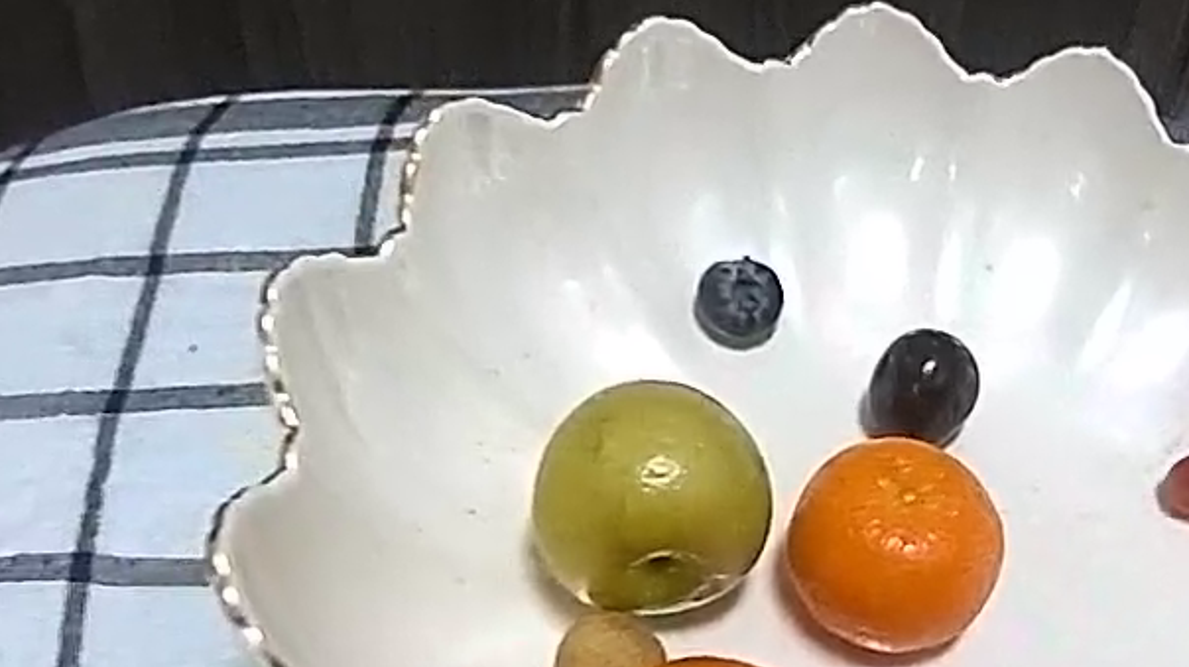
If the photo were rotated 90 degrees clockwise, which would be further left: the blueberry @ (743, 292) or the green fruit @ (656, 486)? the green fruit
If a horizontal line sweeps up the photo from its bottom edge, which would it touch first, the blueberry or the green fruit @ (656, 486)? the green fruit
